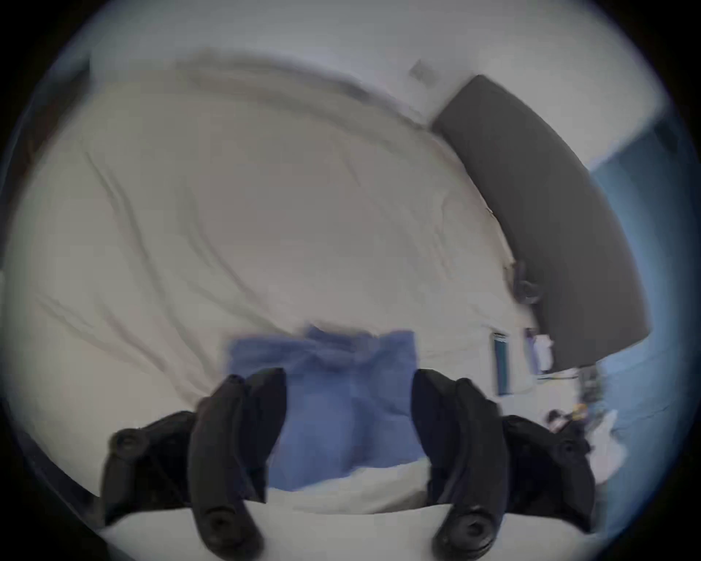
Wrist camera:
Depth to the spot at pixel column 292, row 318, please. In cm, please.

28 centimetres

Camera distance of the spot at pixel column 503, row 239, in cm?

73 centimetres

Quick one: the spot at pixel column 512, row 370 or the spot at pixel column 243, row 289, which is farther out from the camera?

the spot at pixel column 512, row 370

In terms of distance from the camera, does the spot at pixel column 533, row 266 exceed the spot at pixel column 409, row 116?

nope

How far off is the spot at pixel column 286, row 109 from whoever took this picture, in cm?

46 centimetres

